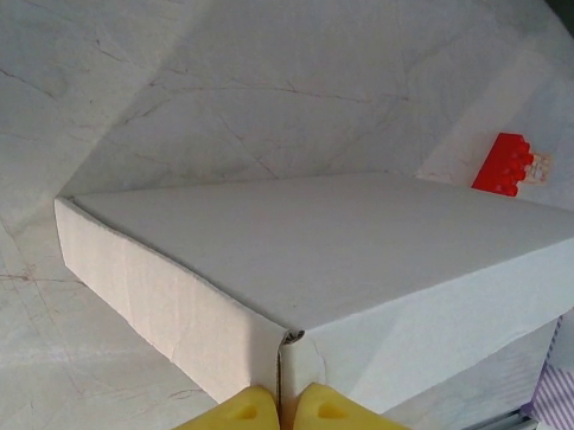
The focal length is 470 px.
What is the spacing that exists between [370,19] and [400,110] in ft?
0.20

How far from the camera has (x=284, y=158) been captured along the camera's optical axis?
24.2cm

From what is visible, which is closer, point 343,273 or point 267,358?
point 267,358

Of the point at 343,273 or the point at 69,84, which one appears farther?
the point at 69,84

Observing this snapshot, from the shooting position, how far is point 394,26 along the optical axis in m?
0.28

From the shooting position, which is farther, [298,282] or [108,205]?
[108,205]

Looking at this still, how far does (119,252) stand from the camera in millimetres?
135

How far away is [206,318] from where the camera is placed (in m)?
0.10

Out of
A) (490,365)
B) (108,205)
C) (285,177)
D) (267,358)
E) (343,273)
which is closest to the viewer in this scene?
(267,358)

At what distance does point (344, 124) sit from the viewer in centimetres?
26.7

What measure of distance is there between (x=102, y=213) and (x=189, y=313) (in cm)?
6.3

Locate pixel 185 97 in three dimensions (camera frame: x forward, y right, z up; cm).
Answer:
(19.9, -4.3, 4.9)

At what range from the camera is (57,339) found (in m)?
0.18

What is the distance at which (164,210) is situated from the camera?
163mm

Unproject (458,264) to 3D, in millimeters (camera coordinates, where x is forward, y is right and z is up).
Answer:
(125, 46, -14)

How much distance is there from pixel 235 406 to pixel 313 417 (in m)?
0.01

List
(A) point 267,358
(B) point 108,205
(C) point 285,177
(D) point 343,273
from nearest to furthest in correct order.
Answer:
(A) point 267,358, (D) point 343,273, (B) point 108,205, (C) point 285,177

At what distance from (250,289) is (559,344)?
75.1cm

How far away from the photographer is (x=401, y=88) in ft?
0.96

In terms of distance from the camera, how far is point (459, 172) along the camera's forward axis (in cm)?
36.5

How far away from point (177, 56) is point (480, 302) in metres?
0.15

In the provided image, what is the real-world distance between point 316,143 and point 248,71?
0.06 meters

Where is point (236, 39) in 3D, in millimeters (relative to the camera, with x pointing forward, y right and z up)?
(209, -22, 77)
